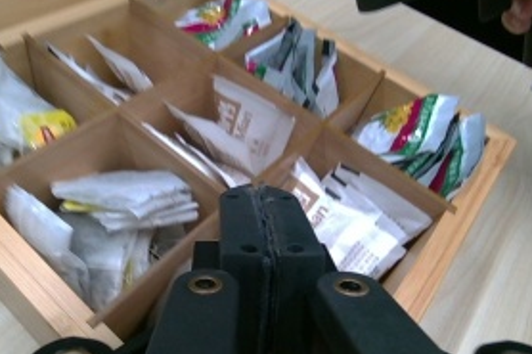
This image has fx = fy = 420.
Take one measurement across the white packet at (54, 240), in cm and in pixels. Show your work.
Real span ≈ 4.6 cm
Opposite edges: (8, 191), (89, 277)
Apparent span = √((89 - 8)² + (277 - 191)²) = 118 px
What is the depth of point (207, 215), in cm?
17.2
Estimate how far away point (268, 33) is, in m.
0.251
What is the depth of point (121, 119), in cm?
18.7
